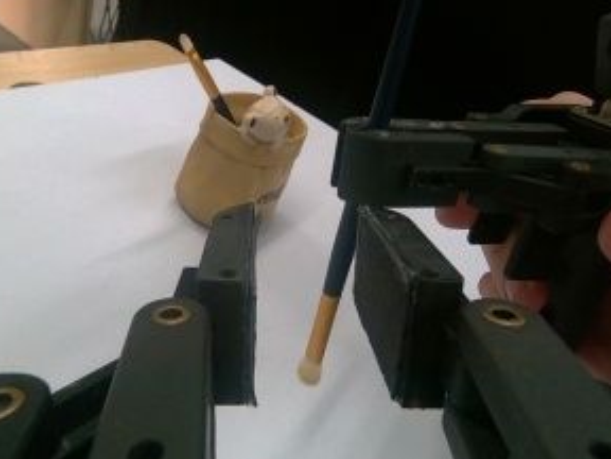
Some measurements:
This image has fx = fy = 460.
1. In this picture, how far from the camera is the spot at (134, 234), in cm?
29.2 centimeters.
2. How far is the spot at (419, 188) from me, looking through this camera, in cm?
14.7 centimeters.
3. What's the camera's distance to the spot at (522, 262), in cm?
17.3 centimeters.
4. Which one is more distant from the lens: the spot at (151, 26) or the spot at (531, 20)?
The spot at (151, 26).
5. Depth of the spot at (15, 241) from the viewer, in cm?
25.0 centimeters.
